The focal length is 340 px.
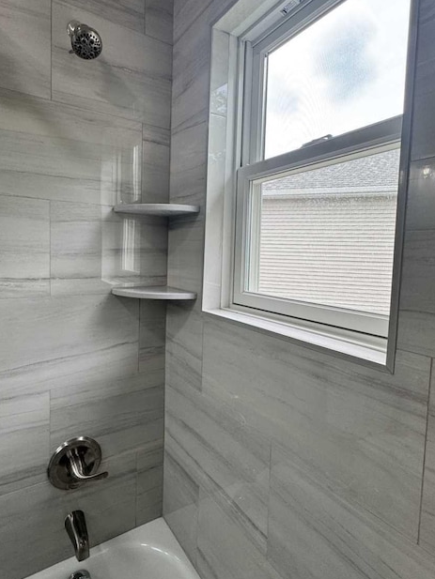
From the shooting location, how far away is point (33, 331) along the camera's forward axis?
108cm

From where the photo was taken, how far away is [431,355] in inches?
23.9

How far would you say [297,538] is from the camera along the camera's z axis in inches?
34.2

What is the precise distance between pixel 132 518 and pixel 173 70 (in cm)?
177

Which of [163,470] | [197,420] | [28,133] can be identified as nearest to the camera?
[28,133]

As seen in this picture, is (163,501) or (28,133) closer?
(28,133)

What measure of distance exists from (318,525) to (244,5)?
1.40 m

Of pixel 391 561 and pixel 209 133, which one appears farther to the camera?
pixel 209 133

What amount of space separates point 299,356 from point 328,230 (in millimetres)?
347

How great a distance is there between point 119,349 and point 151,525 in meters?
0.75

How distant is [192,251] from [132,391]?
0.59 meters

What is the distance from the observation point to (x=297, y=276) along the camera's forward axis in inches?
40.1

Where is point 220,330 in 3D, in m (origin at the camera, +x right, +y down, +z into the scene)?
(0.00, 0.13, 1.10)

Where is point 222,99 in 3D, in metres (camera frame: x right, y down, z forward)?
(0.01, -0.64, 1.13)

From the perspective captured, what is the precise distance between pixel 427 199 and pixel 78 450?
128cm

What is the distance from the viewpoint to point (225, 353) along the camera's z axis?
1.08 m

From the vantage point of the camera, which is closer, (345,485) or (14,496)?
(345,485)

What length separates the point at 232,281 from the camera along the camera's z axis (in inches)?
47.8

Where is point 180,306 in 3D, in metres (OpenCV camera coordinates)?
(-0.14, 0.06, 1.29)

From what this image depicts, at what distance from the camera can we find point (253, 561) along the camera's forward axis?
1.01m

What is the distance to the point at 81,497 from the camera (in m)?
1.24

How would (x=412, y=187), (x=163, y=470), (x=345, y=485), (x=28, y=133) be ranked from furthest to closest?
(x=163, y=470), (x=28, y=133), (x=345, y=485), (x=412, y=187)

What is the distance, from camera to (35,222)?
105 cm
